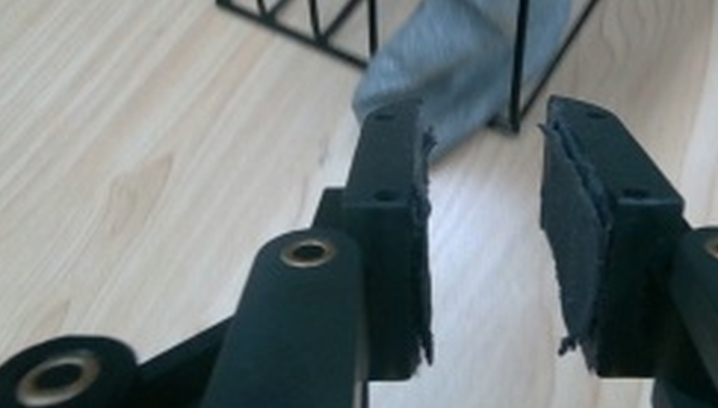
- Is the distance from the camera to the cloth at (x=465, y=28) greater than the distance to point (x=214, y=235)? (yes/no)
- No.
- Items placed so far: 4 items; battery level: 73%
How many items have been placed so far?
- 4 items have been placed so far.
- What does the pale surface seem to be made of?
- It seems to be wood or a wood-effect material with a visible grain.
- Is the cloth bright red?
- No, the cloth is a greyish blue.
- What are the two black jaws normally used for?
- They are normally used for gripping and holding objects.
